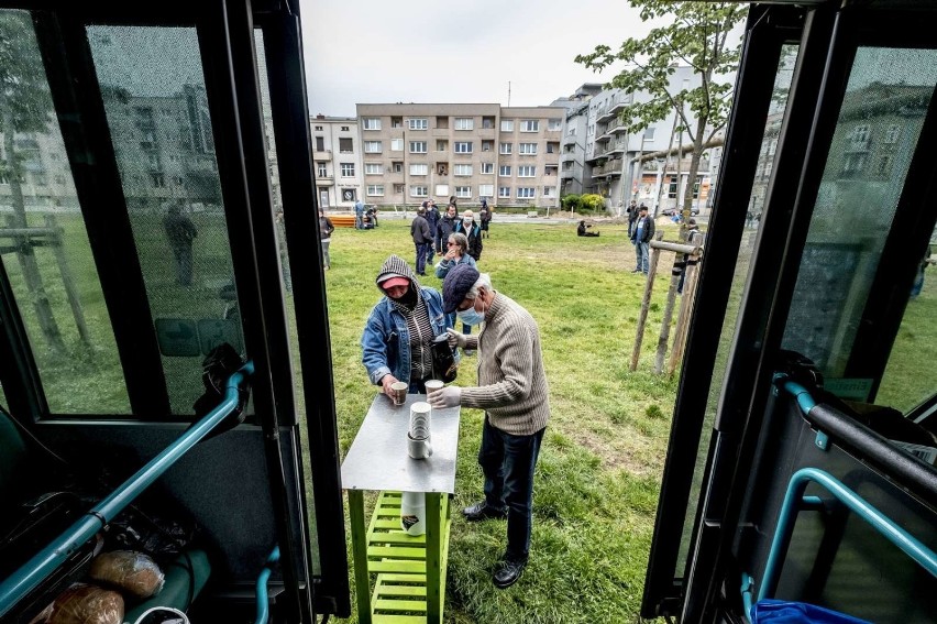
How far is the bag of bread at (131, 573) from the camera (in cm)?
164.0
